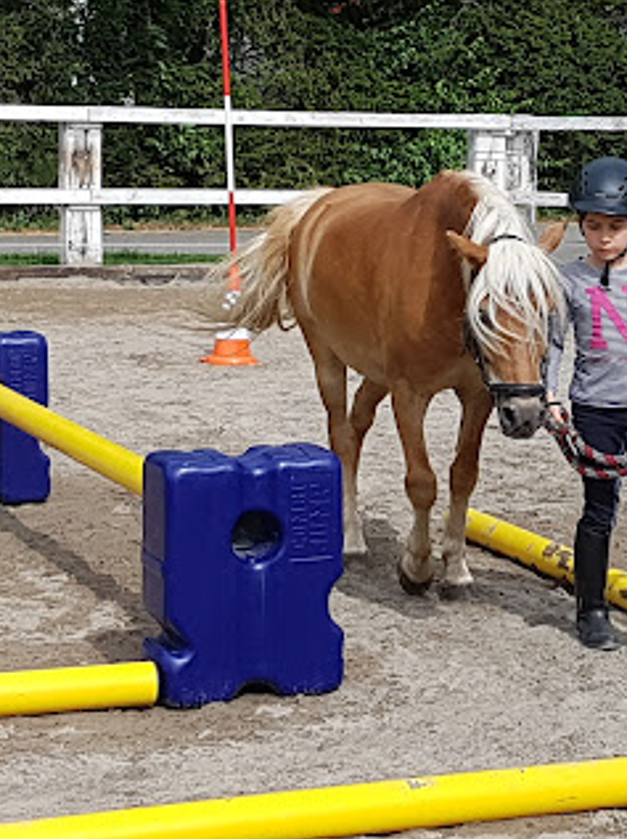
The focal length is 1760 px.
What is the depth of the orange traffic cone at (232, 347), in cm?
1064.1
